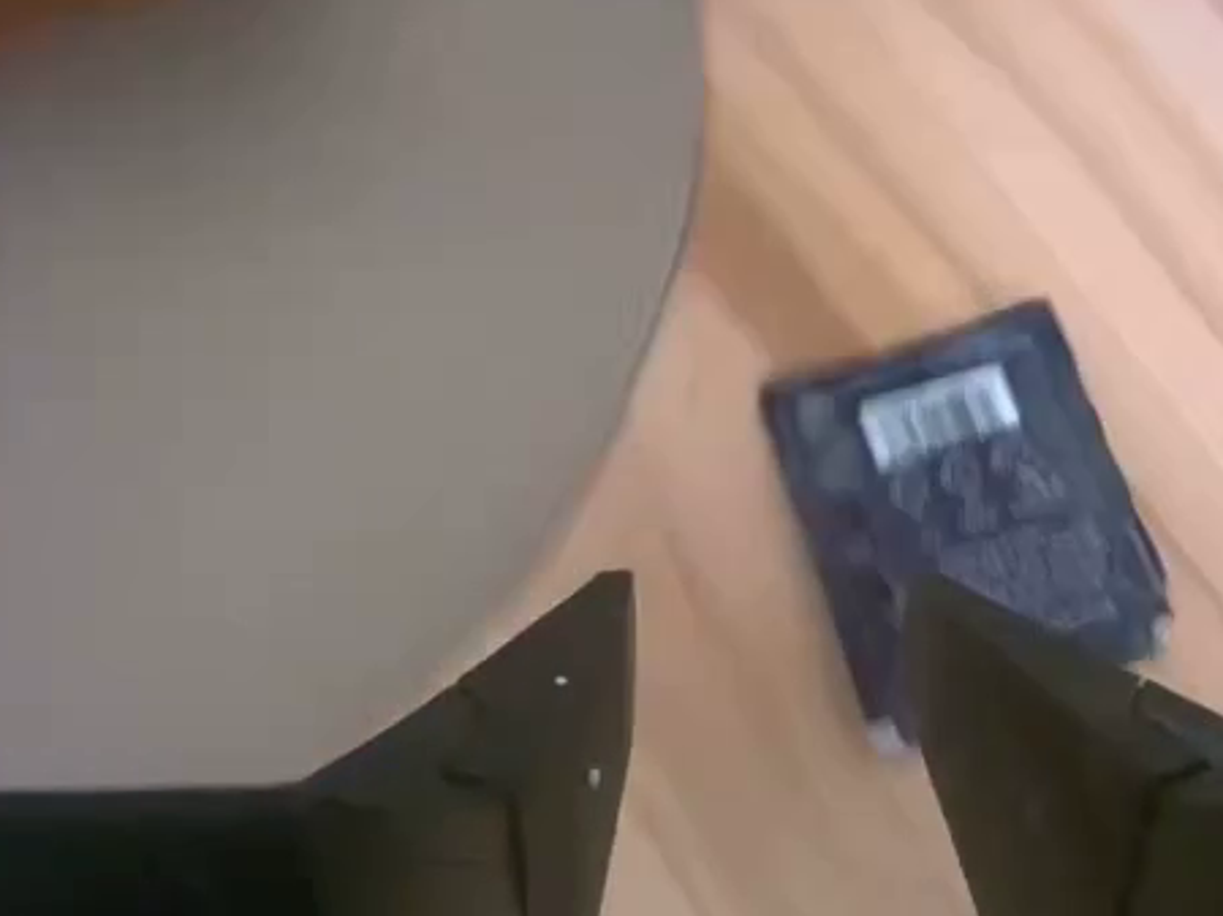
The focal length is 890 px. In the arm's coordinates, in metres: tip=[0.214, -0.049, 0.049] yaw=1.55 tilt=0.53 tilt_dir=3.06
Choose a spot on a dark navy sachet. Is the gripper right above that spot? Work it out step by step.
Dark navy sachet: pixel (968, 512)
Spot straight below the gripper: (737, 608)
Error right in the picture ≈ 0.046 m
Error up in the picture ≈ 0.019 m
Picture right, in the arm's axes = (cos(yaw), sin(yaw)) = (cos(1.55), sin(1.55)) = (0.021, 1.000)
Picture up, in the arm's axes = (-sin(yaw), cos(yaw)) = (-1.000, 0.021)
Move = error right × picture right + error up × picture up = 0.046 × (0.021, 1.000) + 0.019 × (-1.000, 0.021) = (-0.018, 0.046) m
New position = tip + move = (0.214, -0.049) + (-0.018, 0.046) = (0.196, -0.003) m
Length of the move = √((-0.018)² + 0.046²) = 0.049 m
Lined up (within 0.02 m)? 0.049 ≥ 0.02, so no
